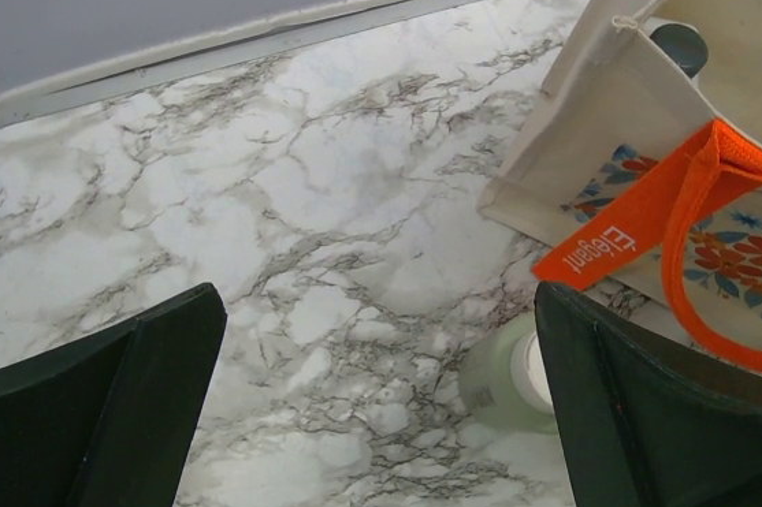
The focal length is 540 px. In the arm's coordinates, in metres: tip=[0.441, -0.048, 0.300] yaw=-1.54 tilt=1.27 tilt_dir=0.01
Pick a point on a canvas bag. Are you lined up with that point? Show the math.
Canvas bag: pixel (710, 179)
Spot straight below the gripper: (372, 392)
Error right in the picture ≈ 0.146 m
Error up in the picture ≈ 0.068 m
Picture right, in the arm's axes = (cos(yaw), sin(yaw)) = (cos(-1.54), sin(-1.54)) = (0.031, -1.000)
Picture up, in the arm's axes = (-sin(yaw), cos(yaw)) = (1.000, 0.031)
Move = error right · picture right + error up · picture up = 0.146 · (0.031, -1.000) + 0.068 · (1.000, 0.031) = (0.073, -0.144) m
Target = tip + move = (0.441, -0.048) + (0.073, -0.144) = (0.514, -0.192) m
Length of the move = √(0.073² + (-0.144)²) = 0.161 m
Lined up (within 0.02 m)? 0.161 ≥ 0.02, so no
